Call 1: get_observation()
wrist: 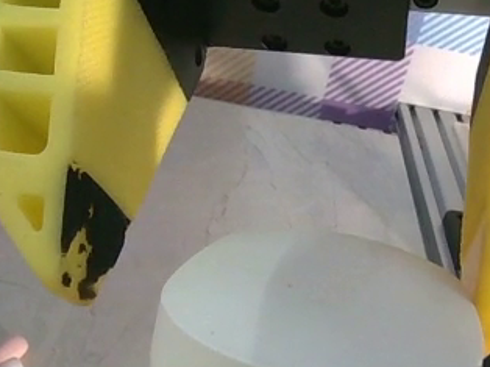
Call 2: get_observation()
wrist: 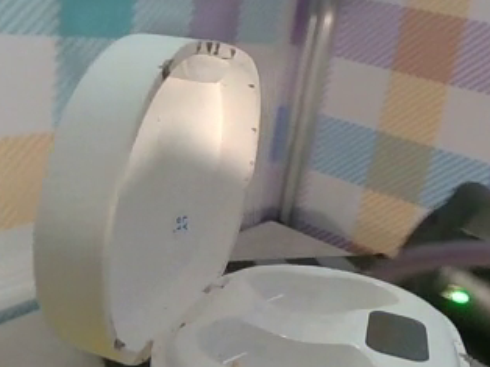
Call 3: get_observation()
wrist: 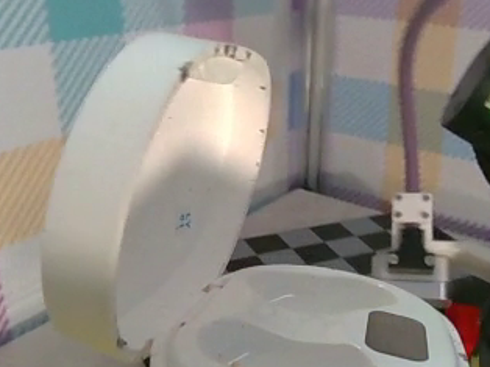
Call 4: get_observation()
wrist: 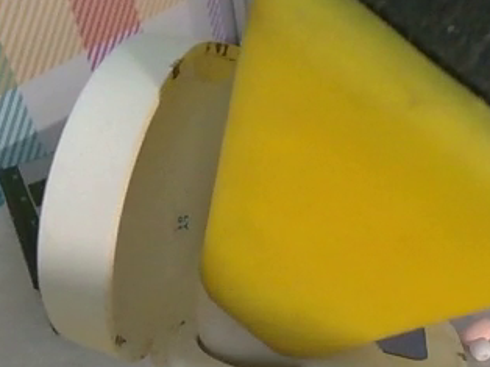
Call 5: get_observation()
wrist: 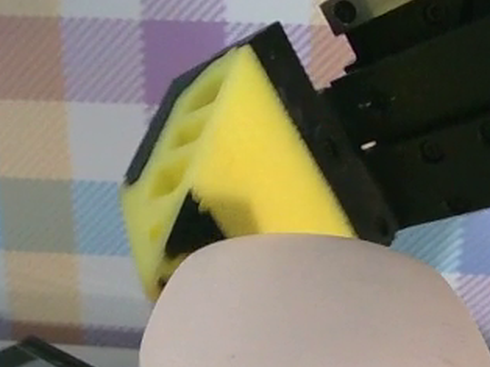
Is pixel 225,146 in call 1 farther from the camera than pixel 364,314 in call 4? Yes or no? yes
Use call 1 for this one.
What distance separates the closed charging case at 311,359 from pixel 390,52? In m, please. 0.108
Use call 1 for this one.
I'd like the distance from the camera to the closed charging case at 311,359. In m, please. 0.059
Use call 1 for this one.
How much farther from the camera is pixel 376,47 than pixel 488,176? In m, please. 0.065
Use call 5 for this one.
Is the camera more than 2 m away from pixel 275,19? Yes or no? no
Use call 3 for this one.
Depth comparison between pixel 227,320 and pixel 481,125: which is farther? pixel 481,125
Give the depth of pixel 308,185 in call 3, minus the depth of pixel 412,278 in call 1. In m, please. 0.898
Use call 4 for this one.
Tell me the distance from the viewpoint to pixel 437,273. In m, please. 0.048
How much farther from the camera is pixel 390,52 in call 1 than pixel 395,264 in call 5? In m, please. 0.067
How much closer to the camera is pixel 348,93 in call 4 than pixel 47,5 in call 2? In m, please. 0.511
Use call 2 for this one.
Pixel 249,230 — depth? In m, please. 0.887
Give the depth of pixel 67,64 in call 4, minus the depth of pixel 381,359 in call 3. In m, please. 0.568
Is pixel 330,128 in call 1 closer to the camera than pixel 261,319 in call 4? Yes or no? no
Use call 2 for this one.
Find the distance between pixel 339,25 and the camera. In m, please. 0.892
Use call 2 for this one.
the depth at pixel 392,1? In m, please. 0.839
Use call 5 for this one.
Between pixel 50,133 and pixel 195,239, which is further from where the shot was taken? pixel 50,133
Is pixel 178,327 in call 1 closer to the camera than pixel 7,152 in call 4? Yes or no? yes
